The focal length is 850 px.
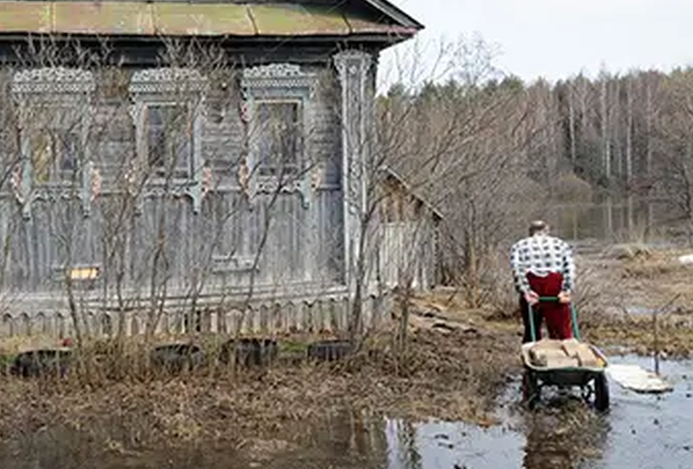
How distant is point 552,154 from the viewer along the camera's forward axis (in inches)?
2729

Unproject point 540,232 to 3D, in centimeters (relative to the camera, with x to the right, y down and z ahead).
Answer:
(213, -3, 985)

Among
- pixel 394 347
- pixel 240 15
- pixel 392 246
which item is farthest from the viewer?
pixel 392 246

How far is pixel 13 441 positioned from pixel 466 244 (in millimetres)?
13149

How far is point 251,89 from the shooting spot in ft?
41.8

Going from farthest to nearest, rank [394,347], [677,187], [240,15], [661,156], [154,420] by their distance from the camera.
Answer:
[661,156] > [677,187] > [240,15] > [394,347] > [154,420]

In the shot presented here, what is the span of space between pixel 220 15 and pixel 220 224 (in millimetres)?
3171

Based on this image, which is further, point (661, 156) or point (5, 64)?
point (661, 156)

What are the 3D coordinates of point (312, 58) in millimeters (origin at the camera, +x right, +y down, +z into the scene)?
(-521, -2715, 13004)

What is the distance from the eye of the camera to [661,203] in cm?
5392

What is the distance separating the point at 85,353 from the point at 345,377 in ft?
10.1

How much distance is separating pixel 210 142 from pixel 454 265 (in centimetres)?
924

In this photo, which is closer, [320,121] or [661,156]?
[320,121]

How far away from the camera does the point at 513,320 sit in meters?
15.4

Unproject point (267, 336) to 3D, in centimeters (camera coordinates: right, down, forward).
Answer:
(-110, 141, 1177)

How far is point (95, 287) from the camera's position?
12.0 m

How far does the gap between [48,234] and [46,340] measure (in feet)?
5.03

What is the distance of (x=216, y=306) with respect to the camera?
39.7ft

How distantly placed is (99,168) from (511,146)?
9.96 metres

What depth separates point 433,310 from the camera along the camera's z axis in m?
16.1

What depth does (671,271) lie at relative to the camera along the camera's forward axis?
24961 mm

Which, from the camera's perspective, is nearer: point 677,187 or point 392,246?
point 392,246

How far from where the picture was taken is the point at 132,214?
33.0 feet
